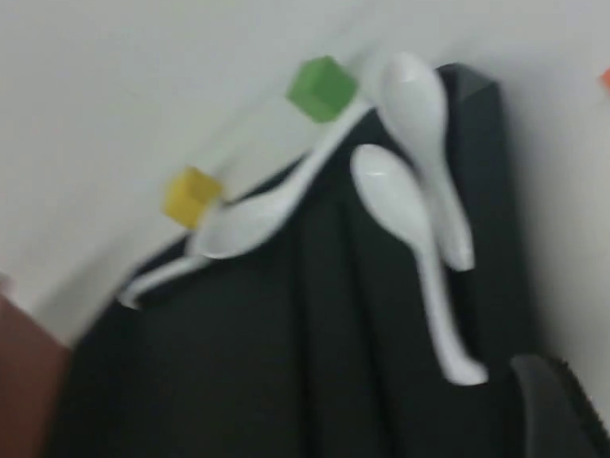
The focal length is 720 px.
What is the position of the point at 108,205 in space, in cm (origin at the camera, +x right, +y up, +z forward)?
(-20.1, 2.4, 74.1)

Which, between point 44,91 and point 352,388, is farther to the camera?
point 44,91

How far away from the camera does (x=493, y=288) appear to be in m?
0.301

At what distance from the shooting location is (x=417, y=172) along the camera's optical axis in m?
0.383

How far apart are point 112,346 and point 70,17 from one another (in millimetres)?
272

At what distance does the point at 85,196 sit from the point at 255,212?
0.311m

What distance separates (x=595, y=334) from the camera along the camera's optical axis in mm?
279

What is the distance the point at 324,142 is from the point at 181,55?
8.47 inches

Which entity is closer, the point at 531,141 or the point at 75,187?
the point at 531,141

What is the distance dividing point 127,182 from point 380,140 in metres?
0.361

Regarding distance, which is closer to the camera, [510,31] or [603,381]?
[603,381]

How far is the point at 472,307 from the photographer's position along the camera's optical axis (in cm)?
31.7

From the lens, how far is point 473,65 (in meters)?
0.423

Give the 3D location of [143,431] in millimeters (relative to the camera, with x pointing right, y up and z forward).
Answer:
(-110, -138, 495)

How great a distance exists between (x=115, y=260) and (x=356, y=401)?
41.4cm

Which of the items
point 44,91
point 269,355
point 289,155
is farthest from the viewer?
point 44,91

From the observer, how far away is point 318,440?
0.359 metres

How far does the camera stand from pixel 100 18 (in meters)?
0.597

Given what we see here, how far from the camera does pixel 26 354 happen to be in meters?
0.630

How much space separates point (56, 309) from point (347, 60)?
1.400 ft

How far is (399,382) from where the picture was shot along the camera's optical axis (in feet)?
1.101

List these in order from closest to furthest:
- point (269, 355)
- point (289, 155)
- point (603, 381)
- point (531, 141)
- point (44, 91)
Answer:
point (603, 381)
point (531, 141)
point (269, 355)
point (289, 155)
point (44, 91)

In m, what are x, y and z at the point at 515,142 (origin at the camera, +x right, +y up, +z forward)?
(0.106, 0.044, 0.364)
